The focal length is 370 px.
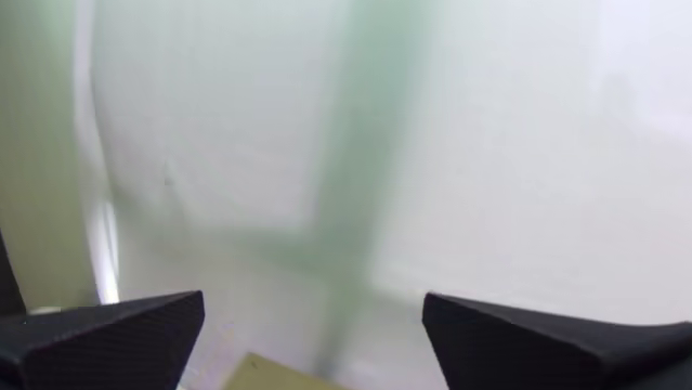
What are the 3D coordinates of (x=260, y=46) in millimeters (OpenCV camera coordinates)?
(-119, -215, 498)

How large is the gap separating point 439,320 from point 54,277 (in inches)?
43.78

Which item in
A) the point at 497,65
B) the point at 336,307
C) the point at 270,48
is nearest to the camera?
the point at 497,65

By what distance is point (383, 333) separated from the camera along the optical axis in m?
0.640

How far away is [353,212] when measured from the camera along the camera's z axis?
1.857 feet

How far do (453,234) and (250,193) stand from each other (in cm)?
32.3

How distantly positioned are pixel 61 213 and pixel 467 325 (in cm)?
92.9

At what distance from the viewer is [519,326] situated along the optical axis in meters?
0.066

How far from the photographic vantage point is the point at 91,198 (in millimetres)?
662

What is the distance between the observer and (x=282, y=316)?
2.200 ft

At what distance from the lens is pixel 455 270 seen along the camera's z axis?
0.565 metres

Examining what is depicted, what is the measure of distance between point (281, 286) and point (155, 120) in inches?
14.49

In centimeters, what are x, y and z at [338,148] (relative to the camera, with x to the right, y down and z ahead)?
(-1.0, -6.6, 53.4)

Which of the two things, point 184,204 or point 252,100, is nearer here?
point 252,100

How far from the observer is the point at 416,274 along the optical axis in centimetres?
58.3

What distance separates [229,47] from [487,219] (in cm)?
45.8

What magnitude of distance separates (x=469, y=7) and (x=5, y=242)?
1.390 meters

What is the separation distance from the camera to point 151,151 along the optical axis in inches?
23.53

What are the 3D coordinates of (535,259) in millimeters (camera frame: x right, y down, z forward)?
(298, 97, 525)

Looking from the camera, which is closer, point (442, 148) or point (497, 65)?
point (497, 65)

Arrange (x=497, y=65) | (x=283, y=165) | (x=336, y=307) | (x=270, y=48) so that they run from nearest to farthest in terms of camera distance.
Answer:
1. (x=497, y=65)
2. (x=270, y=48)
3. (x=283, y=165)
4. (x=336, y=307)

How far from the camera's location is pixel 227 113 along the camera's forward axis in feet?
1.789
